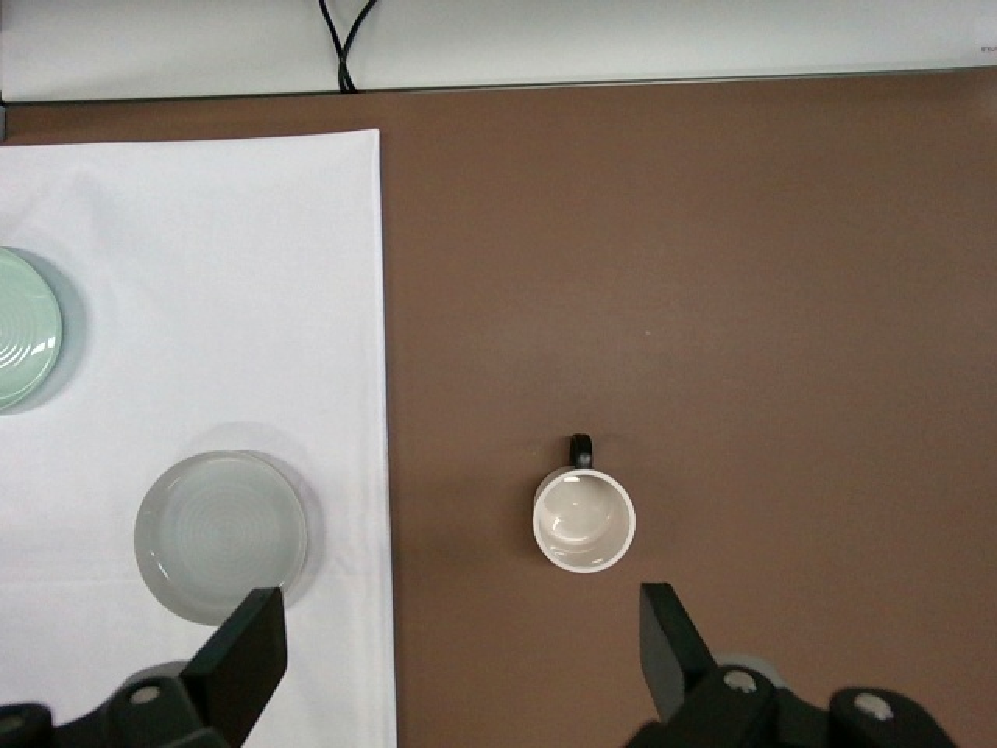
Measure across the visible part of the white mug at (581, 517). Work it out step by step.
Physical size: about 10.6 cm
Opposite edges: (551, 474), (613, 563)
Apparent size = sqrt((613 - 551)^2 + (563 - 474)^2) = 108 px
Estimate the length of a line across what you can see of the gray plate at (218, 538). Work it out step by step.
Physical size: about 19.3 cm
Opposite edges: (140, 572), (300, 492)
Apparent size = sqrt((300 - 140)^2 + (572 - 492)^2) = 179 px
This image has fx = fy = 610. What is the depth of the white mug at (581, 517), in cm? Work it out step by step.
Depth = focal length * physical size / apparent size = 610 * 10.6 / 108 = 59.9 cm
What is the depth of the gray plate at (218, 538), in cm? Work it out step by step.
Depth = focal length * physical size / apparent size = 610 * 19.3 / 179 = 65.8 cm
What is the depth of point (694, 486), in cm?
63.9
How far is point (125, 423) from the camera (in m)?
0.658
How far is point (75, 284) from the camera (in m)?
0.665
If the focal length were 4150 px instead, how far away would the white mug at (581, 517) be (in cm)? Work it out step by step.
Depth = focal length * physical size / apparent size = 4150 * 10.6 / 108 = 407.3 cm
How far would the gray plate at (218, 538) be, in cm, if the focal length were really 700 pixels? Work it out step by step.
Depth = focal length * physical size / apparent size = 700 * 19.3 / 179 = 75.5 cm
